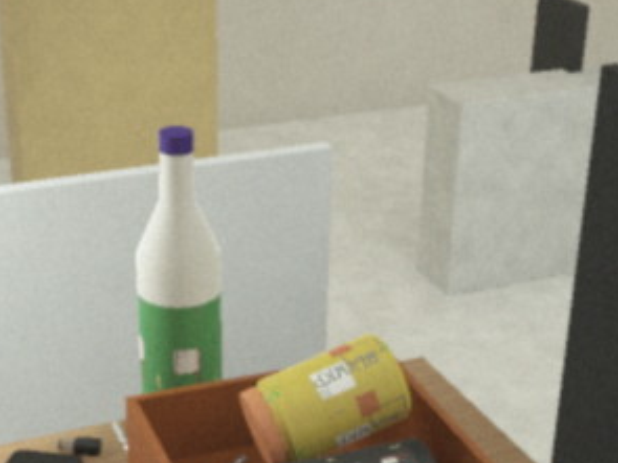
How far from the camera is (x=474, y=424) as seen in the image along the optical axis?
1.30 meters

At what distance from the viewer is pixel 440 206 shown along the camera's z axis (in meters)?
2.90

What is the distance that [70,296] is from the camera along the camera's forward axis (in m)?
1.51

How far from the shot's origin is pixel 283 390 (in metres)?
1.11

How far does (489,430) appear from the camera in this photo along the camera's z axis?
50.64 inches
